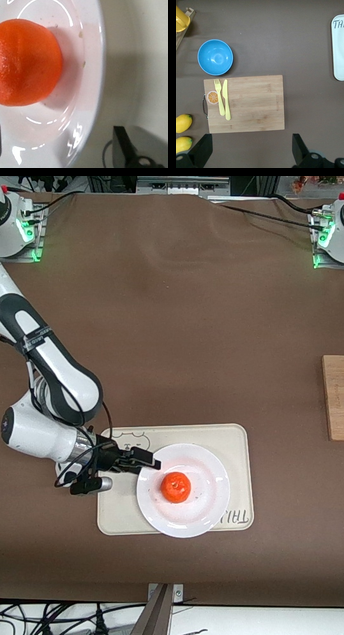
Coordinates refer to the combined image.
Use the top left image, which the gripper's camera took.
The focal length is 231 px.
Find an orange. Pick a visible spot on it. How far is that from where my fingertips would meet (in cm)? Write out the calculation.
Where the fingertips would meet: pixel (58, 134), depth ≈ 16.4 cm
Orange: pixel (19, 63), depth ≈ 16.0 cm
Ahead = object depth − fingertip depth = 16.0 − 16.4 = -0.4 cm
Right of the fingertips ≈ -2.7 cm
Down from the fingertips ≈ -5.1 cm
Straight-line distance = √(ahead² + right² + down²) = √((-0.4)² + (-2.7)² + (-5.1)²) = 5.8 cm
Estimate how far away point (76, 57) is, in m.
0.189
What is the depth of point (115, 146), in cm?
13.5
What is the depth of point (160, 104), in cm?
14.1
